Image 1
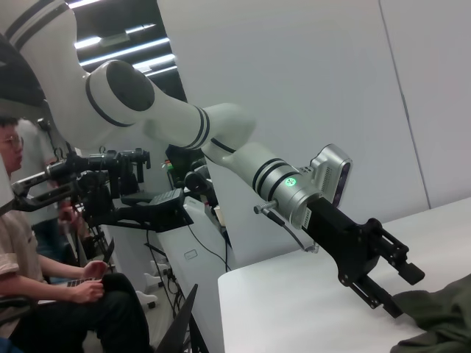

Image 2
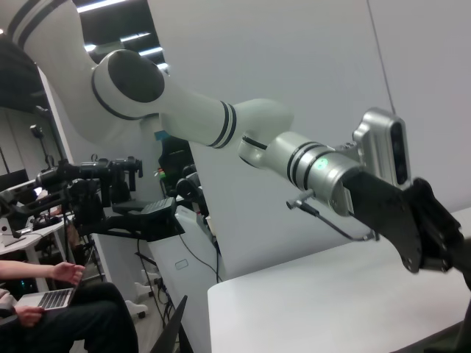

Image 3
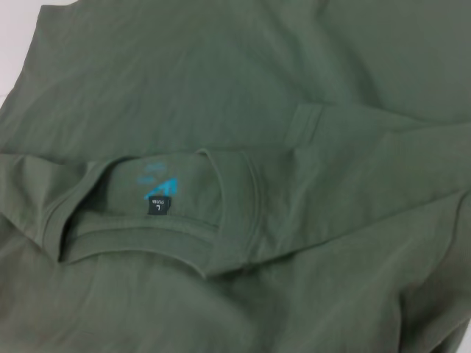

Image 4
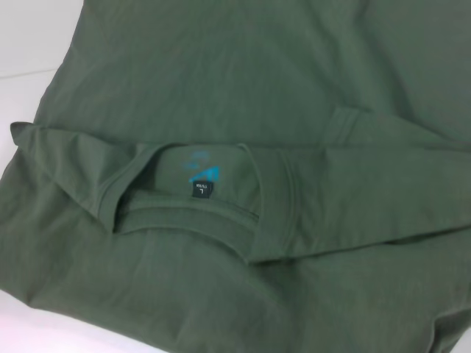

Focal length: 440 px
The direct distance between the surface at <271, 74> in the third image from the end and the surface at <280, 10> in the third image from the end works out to 0.12 metres.
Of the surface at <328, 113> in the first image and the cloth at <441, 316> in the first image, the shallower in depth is the cloth at <441, 316> in the first image.
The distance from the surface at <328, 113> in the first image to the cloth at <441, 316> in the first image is 0.50 metres.
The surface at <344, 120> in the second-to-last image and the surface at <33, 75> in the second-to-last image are 0.40 metres apart.
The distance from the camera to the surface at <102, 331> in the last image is 0.35 metres.
